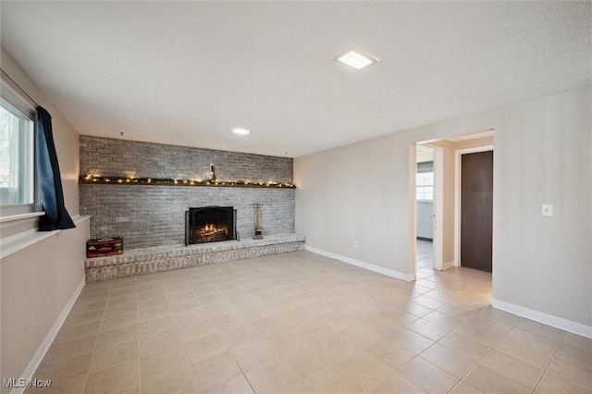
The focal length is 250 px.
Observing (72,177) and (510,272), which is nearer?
(510,272)

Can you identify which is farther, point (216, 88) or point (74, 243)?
point (74, 243)

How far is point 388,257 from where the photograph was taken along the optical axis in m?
4.39

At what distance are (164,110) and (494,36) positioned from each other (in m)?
3.34

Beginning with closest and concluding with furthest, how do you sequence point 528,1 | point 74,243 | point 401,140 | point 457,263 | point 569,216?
point 528,1 → point 569,216 → point 74,243 → point 401,140 → point 457,263

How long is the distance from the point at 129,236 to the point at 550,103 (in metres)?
6.49

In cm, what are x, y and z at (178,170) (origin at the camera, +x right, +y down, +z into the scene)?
(-248, -56, 538)

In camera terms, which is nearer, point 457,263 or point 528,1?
point 528,1

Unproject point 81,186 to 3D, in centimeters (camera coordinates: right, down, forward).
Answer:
(-376, -19, 445)

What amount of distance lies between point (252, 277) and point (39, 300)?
2.65 metres

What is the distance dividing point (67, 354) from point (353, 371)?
7.93 feet

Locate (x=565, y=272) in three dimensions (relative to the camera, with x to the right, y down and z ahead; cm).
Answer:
(277, 77, 260)

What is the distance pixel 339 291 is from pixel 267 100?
273 centimetres

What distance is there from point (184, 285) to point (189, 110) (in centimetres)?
258

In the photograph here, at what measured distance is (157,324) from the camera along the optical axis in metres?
2.71

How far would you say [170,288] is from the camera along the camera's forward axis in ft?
12.4

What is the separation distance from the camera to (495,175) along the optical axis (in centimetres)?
311

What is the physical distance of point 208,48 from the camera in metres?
1.86

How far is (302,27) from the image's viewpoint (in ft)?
5.29

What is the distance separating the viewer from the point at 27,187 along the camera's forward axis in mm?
2340

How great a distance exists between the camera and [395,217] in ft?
14.0

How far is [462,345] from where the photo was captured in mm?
2316

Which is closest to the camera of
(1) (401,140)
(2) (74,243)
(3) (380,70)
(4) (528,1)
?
(4) (528,1)
